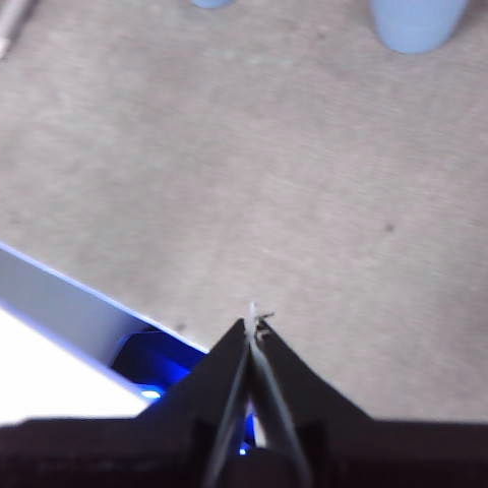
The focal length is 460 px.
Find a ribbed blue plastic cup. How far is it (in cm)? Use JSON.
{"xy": [412, 25], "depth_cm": 30.5}
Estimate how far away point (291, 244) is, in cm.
32.8
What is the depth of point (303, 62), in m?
0.359
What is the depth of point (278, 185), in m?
0.341
